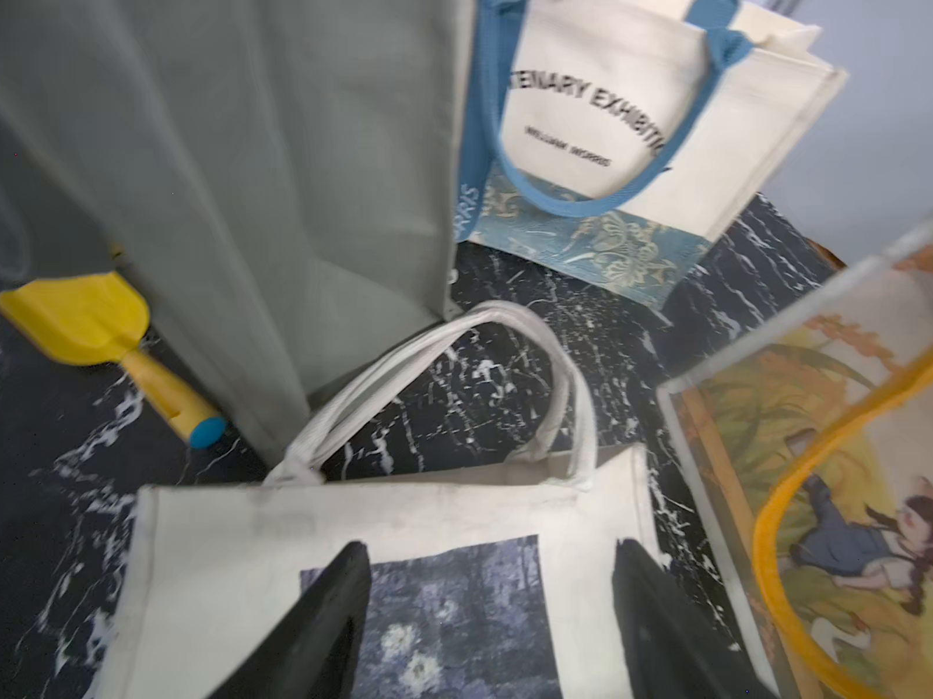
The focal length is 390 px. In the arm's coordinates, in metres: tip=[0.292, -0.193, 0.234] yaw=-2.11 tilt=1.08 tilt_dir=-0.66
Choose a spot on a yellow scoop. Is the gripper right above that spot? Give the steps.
Yellow scoop: pixel (86, 321)
Going straight down, the gripper lands at: (424, 602)
Gap right in the picture ≈ -0.279 m
Gap up in the picture ≈ 0.171 m
Picture right, in the arm's axes = (cos(yaw), sin(yaw)) = (cos(-2.11), sin(-2.11)) = (-0.513, -0.858)
Picture up, in the arm's axes = (-sin(yaw), cos(yaw)) = (0.858, -0.513)
Move = gap right × picture right + gap up × picture up = -0.279 × (-0.513, -0.858) + 0.171 × (0.858, -0.513) = (0.290, 0.152) m
Target = tip + move = (0.292, -0.193) + (0.290, 0.152) = (0.582, -0.041) m
Distance to move = √(0.290² + 0.152²) = 0.327 m
Lined up (within 0.02 m)? 0.327 ≥ 0.02, so no
